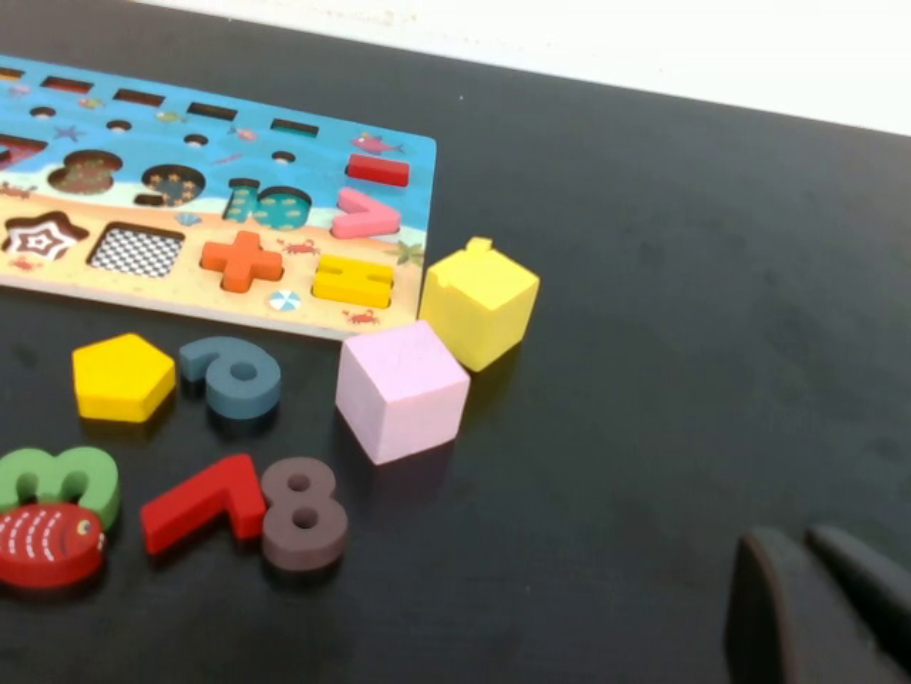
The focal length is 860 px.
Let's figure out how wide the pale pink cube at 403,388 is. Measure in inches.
1.8 inches
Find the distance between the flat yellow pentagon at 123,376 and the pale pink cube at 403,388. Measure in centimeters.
8.8 centimeters
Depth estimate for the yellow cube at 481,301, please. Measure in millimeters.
307 millimeters
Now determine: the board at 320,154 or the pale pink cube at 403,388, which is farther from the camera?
the board
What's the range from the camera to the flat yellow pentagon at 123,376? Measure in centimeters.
27.1 centimeters
